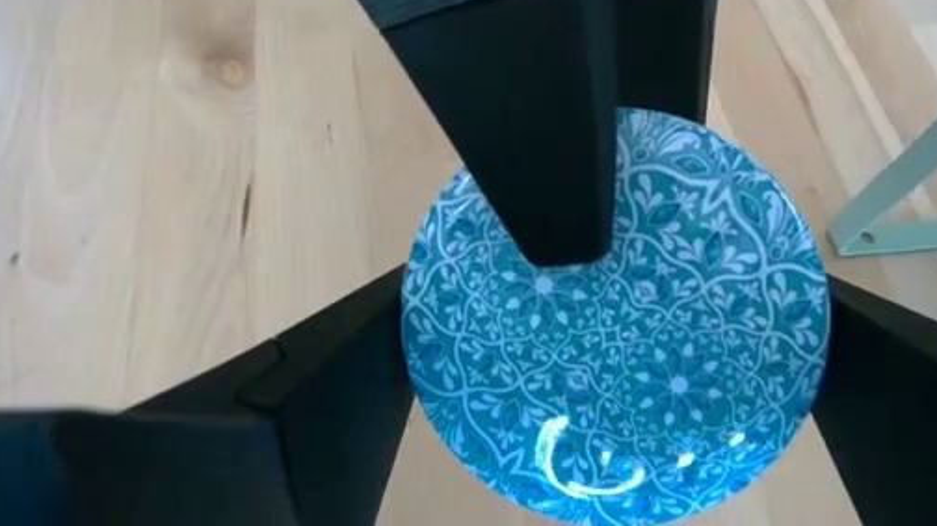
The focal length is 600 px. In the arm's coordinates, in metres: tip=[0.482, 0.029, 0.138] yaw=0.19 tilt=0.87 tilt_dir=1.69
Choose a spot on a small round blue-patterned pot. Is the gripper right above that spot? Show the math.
Small round blue-patterned pot: pixel (618, 374)
Where the gripper would land: (613, 290)
Gap right in the picture ≈ -0.002 m
Gap up in the picture ≈ -0.018 m
Picture right, in the arm's axes = (cos(yaw), sin(yaw)) = (cos(0.19), sin(0.19)) = (0.982, 0.189)
Picture up, in the arm's axes = (-sin(yaw), cos(yaw)) = (-0.189, 0.982)
Move = gap right × picture right + gap up × picture up = -0.002 × (0.982, 0.189) + (-0.018) × (-0.189, 0.982) = (0.001, -0.018) m
New position = tip + move = (0.482, 0.029) + (0.001, -0.018) = (0.483, 0.011) m
Distance to move = √(0.001² + (-0.018)²) = 0.018 m
Lined up (within 0.02 m)? 0.018 < 0.02, so yes
